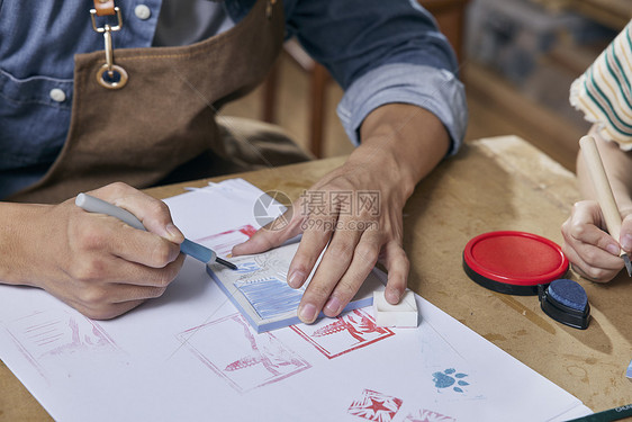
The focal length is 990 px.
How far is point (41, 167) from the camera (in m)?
1.07
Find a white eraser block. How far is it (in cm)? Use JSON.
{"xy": [395, 311], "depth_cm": 81.5}
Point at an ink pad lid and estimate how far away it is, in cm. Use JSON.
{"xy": [513, 261], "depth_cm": 89.0}
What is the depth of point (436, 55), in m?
1.13
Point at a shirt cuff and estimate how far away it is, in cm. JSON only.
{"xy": [407, 91], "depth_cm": 107.9}
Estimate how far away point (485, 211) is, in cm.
99.5
